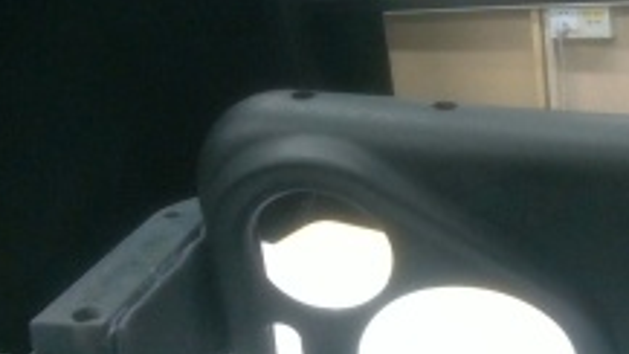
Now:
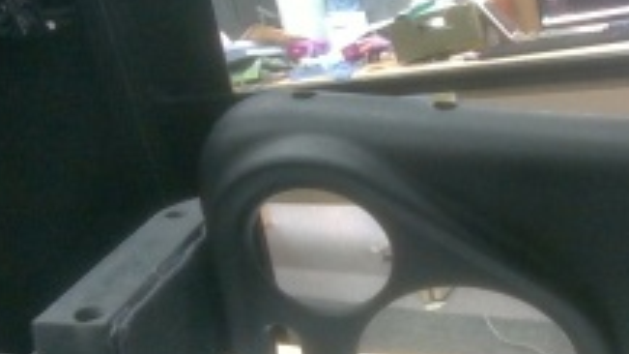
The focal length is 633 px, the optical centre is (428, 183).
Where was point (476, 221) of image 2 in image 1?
moved
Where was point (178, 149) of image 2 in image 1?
[321, 49]
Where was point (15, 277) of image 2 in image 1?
[172, 160]
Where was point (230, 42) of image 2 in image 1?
out of view
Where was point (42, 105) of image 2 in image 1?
out of view
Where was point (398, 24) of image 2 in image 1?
out of view
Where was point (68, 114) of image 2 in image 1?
[222, 7]
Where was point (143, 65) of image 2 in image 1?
out of view
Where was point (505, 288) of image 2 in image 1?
on the gripper
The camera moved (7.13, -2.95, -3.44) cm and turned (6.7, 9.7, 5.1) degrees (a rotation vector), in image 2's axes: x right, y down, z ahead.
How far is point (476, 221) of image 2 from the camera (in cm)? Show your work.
Same point in image 1: it moved, so can't triangulate
Estimated depth: about 7.5 cm
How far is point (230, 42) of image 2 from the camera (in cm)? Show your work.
Same point in image 1: out of view, so can't triangulate
Estimated depth: about 207.9 cm
